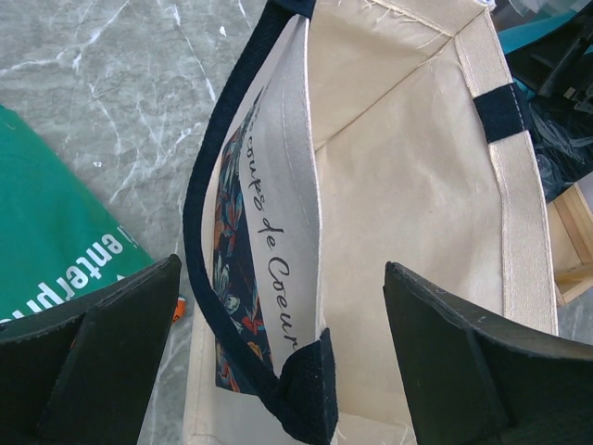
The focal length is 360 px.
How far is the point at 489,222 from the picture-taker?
0.867 feet

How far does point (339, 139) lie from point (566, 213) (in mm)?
566

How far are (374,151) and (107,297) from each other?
0.319 meters

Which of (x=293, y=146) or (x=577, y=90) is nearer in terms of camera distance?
(x=293, y=146)

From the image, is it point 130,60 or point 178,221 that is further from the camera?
point 130,60

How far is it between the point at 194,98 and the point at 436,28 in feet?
0.915

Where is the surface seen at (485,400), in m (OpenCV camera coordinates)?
(0.037, 0.035, 0.070)

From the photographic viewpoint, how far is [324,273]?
0.414 metres

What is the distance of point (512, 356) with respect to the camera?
0.062 meters

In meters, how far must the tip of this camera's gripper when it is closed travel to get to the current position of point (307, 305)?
0.022

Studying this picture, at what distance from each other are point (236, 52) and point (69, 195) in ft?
0.990

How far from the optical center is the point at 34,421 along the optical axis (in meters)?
0.069

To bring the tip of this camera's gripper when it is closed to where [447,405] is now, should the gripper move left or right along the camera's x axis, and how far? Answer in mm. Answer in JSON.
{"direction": "right", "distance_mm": 43}

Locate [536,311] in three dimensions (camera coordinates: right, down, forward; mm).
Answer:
(152, 55, 226)

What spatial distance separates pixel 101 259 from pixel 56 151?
0.445ft

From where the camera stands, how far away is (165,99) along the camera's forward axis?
0.416m

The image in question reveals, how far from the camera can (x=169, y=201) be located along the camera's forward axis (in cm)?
38.2

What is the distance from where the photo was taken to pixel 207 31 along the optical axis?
0.472 meters

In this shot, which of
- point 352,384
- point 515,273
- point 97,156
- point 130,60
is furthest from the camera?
point 130,60

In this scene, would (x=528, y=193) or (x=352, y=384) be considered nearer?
(x=528, y=193)

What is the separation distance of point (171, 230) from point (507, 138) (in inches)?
12.20

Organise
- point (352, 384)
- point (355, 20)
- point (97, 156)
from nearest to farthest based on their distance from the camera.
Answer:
point (355, 20)
point (352, 384)
point (97, 156)

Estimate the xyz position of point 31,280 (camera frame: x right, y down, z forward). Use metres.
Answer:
(-0.195, 0.041, 0.265)

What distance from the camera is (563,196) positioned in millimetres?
707

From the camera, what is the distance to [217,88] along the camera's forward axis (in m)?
0.453

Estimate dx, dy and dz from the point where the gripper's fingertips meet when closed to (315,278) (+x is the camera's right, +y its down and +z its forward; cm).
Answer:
(1.4, 0.5, 0.3)

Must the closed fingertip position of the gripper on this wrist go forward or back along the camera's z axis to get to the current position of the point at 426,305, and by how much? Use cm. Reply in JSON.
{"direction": "back", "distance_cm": 4.8}
